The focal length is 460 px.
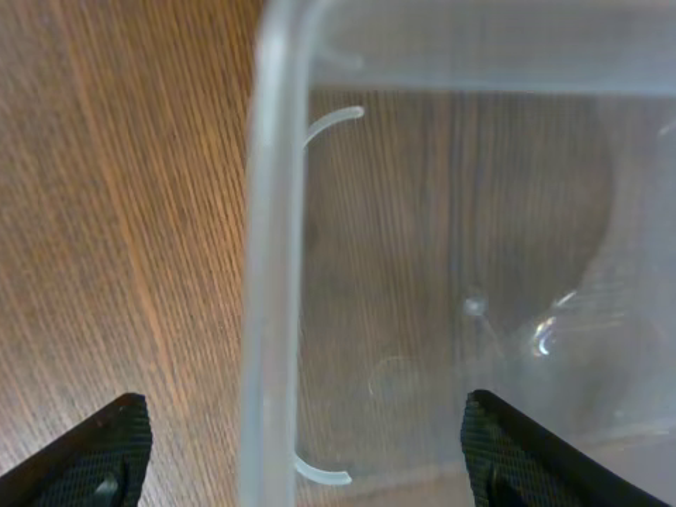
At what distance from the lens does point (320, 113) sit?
151mm

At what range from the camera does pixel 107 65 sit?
12.8 cm

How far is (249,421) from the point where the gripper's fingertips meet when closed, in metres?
0.09

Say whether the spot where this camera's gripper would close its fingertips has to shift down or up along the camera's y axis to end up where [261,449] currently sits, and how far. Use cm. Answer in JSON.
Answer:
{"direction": "down", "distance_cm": 4.2}

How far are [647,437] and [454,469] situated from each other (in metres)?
0.11

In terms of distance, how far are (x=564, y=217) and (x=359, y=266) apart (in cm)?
8.9

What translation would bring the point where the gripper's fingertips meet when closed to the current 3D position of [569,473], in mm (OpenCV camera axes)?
(38, -4, -32)

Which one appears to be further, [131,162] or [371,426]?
[371,426]

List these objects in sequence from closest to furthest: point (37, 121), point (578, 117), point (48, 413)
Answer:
point (37, 121), point (48, 413), point (578, 117)

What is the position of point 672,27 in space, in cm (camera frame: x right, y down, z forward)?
(13.0, -8.8, 18.5)

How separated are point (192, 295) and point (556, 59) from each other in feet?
0.52

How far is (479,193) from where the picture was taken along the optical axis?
0.18 meters

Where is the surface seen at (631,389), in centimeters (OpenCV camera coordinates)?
(14.3, 6.6, 22.9)

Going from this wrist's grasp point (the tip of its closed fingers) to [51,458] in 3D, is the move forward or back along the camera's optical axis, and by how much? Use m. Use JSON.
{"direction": "back", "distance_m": 0.032}

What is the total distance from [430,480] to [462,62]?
17.3cm

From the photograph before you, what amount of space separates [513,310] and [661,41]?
0.12 m

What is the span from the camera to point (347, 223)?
0.16 meters

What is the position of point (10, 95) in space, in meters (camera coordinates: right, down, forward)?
(-0.092, -0.045, 0.122)

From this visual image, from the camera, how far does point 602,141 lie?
0.19 metres

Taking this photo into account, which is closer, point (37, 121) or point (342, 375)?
point (37, 121)

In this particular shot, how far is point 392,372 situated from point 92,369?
110 mm

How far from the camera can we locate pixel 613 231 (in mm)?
201

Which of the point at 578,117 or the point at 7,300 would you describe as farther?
the point at 578,117

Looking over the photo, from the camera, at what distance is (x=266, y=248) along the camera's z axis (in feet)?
0.51

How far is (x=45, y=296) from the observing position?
138 mm

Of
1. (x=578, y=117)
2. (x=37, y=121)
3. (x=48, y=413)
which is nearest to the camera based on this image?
(x=37, y=121)

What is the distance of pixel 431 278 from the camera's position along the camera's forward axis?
0.587 feet
